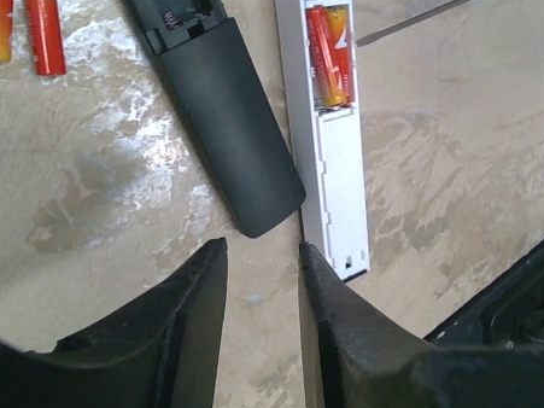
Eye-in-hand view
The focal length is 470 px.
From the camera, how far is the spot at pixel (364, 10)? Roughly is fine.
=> The depth is 24 cm.
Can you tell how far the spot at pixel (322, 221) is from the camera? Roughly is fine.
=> 23 cm from the camera.
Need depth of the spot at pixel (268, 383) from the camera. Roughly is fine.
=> Approximately 27 cm.
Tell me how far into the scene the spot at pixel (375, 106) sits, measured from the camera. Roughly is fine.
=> It's about 26 cm away.
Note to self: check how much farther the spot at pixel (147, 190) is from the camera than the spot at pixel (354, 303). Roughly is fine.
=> Roughly 11 cm.
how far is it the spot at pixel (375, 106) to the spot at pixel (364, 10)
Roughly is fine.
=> They're about 5 cm apart.
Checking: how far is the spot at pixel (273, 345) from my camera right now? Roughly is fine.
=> Roughly 26 cm from the viewpoint.
